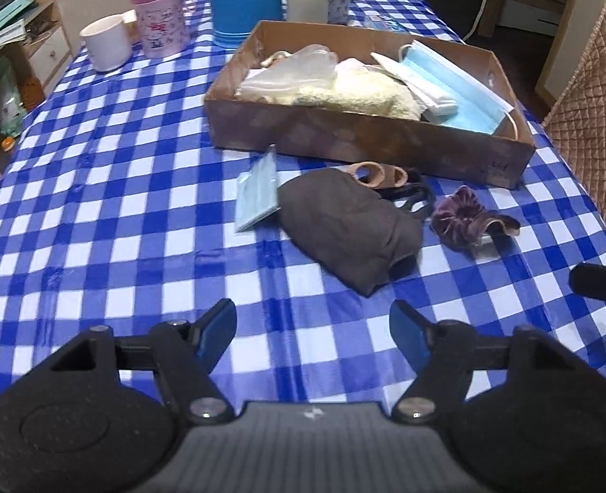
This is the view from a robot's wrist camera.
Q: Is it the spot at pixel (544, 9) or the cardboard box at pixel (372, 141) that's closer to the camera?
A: cardboard box at pixel (372, 141)
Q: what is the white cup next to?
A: the white cup is next to a pink cup.
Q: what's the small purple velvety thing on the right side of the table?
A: a scrunchie
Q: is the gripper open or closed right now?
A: open
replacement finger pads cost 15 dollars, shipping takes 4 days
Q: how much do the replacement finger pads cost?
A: 15 dollars
